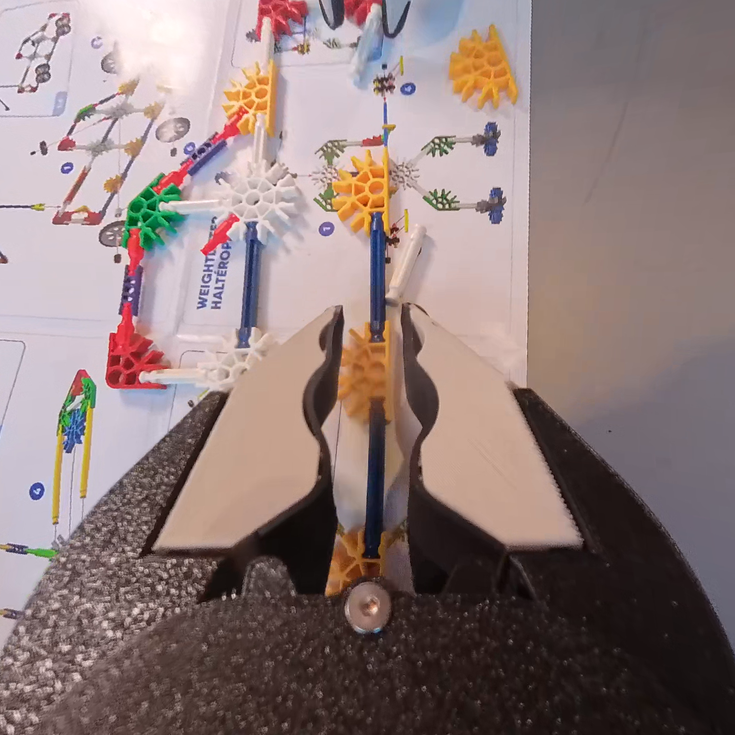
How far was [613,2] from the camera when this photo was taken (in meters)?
0.162

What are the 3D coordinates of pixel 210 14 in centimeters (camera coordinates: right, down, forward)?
(-7.9, -18.0, 19.9)

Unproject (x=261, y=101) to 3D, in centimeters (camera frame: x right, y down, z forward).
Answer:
(-4.7, -12.1, 17.7)

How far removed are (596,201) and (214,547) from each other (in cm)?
17.0

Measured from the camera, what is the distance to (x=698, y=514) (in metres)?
0.128

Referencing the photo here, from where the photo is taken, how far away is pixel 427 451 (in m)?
0.080

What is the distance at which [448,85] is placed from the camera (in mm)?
170

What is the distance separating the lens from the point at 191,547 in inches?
2.56

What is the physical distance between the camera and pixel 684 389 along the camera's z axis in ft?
0.442

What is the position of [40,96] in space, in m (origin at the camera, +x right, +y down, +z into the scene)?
(-0.169, -0.142, 0.209)

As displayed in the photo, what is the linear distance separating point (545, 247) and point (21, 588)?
24.4 cm

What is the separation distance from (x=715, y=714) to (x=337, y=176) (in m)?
0.184

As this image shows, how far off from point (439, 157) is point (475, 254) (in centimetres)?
4.7

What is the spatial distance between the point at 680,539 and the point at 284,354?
0.139 metres

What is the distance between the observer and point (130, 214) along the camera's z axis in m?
0.176

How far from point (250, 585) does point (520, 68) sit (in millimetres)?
209

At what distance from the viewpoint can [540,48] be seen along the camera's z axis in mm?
165

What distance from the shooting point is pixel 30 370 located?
0.596 ft
